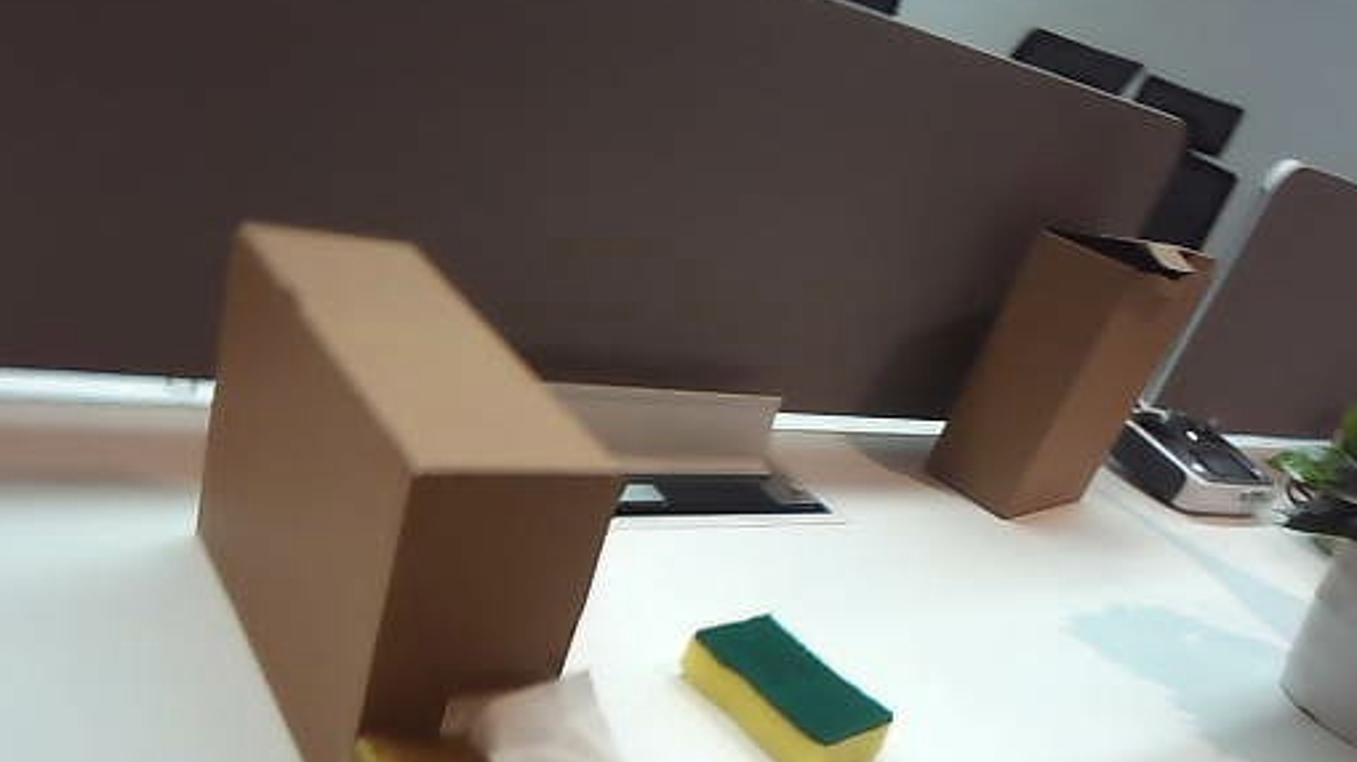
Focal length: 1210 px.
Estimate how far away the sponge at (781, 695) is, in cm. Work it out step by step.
Actual size ≈ 11.4 cm
Edge pixels: (700, 632), (864, 760)
Size in the image = sqrt((864 - 700)^2 + (760 - 632)^2) = 208 px
Distance = focal length * actual size / size in the image = 1210 * 11.4 / 208 = 66.3 cm
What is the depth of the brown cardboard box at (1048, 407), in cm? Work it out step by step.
Actual size ≈ 25.3 cm
Edge pixels: (996, 513), (1132, 241)
Size in the image = sqrt((1132 - 996)^2 + (513 - 241)^2) = 304 px
Distance = focal length * actual size / size in the image = 1210 * 25.3 / 304 = 100.7 cm
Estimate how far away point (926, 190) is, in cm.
100.3
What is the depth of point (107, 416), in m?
0.746
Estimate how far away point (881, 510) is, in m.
1.026
